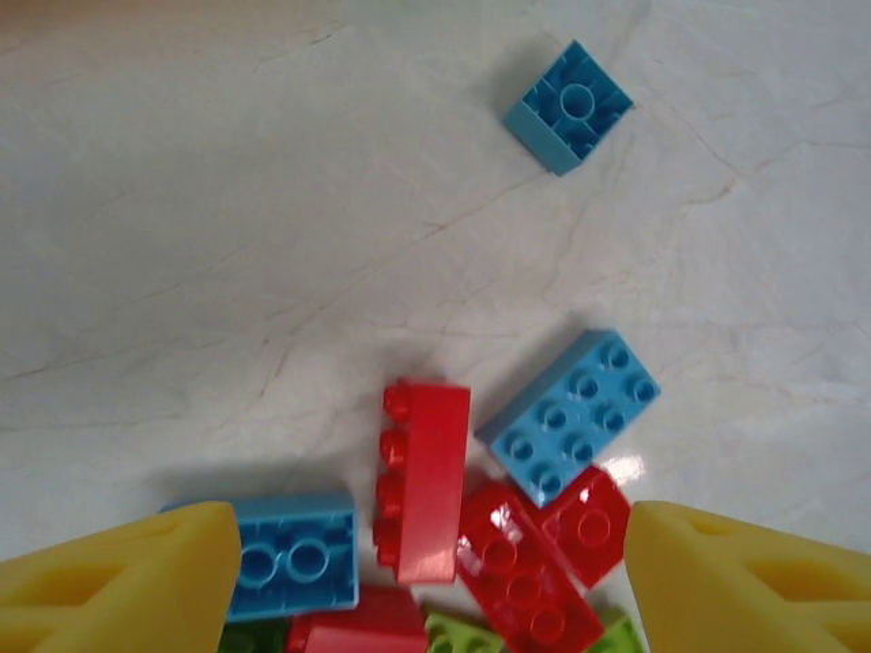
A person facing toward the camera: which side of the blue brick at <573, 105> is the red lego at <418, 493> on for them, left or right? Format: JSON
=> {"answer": "right"}
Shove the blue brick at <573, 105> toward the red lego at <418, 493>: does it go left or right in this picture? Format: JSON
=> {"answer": "left"}
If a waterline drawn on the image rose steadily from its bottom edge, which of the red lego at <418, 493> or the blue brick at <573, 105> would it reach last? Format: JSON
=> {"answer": "the blue brick"}
